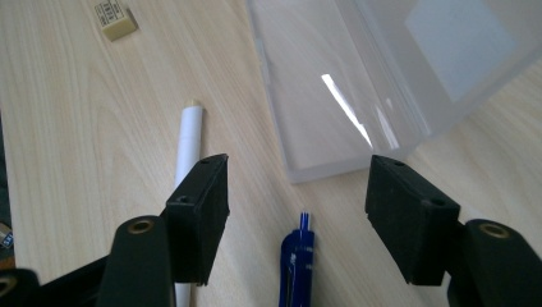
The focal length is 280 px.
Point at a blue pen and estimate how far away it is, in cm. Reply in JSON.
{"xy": [295, 265], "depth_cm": 13.1}
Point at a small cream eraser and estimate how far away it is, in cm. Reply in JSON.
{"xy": [115, 19], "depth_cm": 21.2}
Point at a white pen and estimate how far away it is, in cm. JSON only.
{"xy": [188, 143], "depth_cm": 16.3}
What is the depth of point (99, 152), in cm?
17.9
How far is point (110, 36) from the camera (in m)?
0.216
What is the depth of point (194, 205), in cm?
6.9
